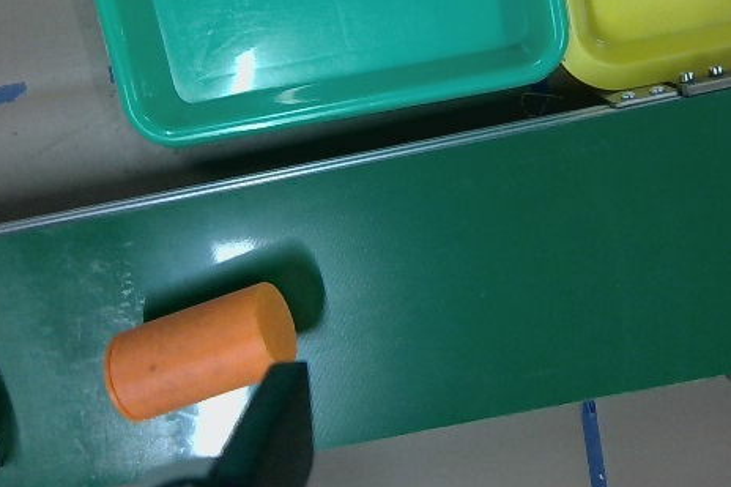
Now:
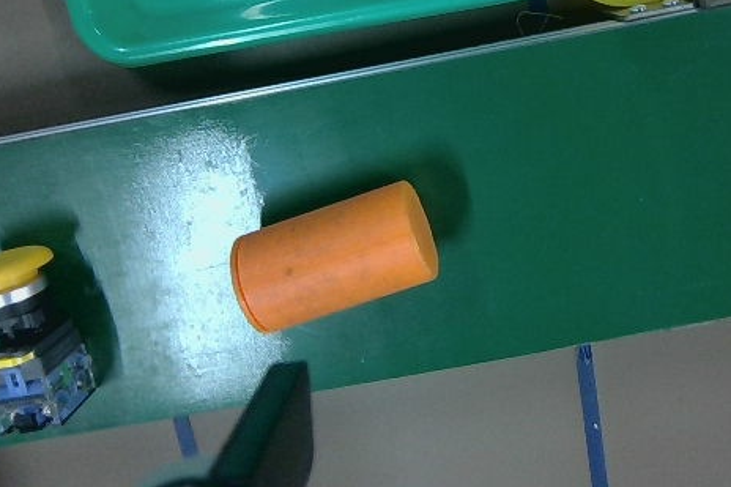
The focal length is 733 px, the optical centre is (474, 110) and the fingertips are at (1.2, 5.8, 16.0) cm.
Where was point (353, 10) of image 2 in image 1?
[373, 95]
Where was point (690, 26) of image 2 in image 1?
[669, 112]
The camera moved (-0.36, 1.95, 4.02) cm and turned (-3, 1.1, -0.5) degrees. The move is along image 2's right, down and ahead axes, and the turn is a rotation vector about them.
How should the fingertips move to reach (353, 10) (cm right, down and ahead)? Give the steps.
Same point in image 1: (373, 95)
Lens distortion: small
Without the rotation = (373, 95) rotated by (3, -1.1, 0.5) degrees = (359, 55)
Shift in y = 55 - 10 = 45 px
Pixels from centre = 55 - 110 = -55 px
Depth = (focal length * move down - pixels from centre * move ahead) / shift = (733 * 1.95 - (-55) * 4.02) / 45 = (1429.35 - (-221.1)) / 45 = 1650.45 / 45 = 36.7 cm
Right of the camera = (x - centre x) * depth / focal length = (353 - 474) * 36.7 / 733 = -6.1 cm
Down from the camera = (y - centre y) * depth / focal length = (10 - 110) * 36.7 / 733 = -5.0 cm
From the fingertips = (right, down, depth) - fingertips = (-6.1, -5.0, 36.7) - (1.2, 5.8, 16.0) = (-7.3, -10.8, 20.7) cm
Would the fingertips close on that exact spot? no
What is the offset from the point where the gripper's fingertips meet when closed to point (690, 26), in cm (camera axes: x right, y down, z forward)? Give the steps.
Same point in image 1: (669, 112)
Lens distortion: small
Without the rotation = (669, 112) rotated by (3, -1.1, 0.5) degrees = (654, 75)
Shift in y = 75 - 26 = 49 px
Pixels from centre = 75 - 110 = -35 px
Depth = (focal length * move down - pixels from centre * move ahead) / shift = (733 * 1.95 - (-35) * 4.02) / 49 = (1429.35 - (-140.7)) / 49 = 1570.05 / 49 = 32.0 cm
Right of the camera = (x - centre x) * depth / focal length = (690 - 474) * 32.0 / 733 = 9.4 cm
Down from the camera = (y - centre y) * depth / focal length = (26 - 110) * 32.0 / 733 = -3.7 cm
From the fingertips = (right, down, depth) - fingertips = (9.4, -3.7, 32.0) - (1.2, 5.8, 16.0) = (8.2, -9.5, 16.0) cm
Would the fingertips close on that exact spot? no
